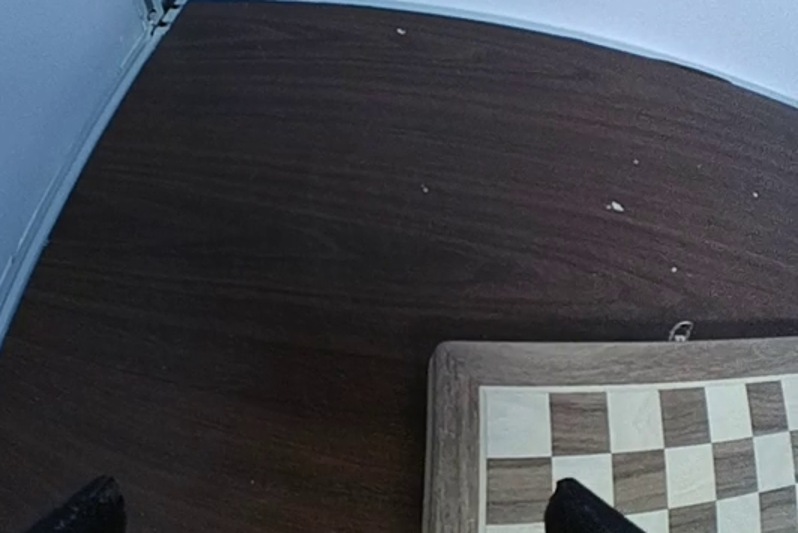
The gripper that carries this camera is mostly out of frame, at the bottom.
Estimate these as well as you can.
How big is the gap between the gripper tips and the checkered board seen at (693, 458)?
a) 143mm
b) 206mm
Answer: b)
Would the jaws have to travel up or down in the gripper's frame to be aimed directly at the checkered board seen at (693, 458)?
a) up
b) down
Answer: b)
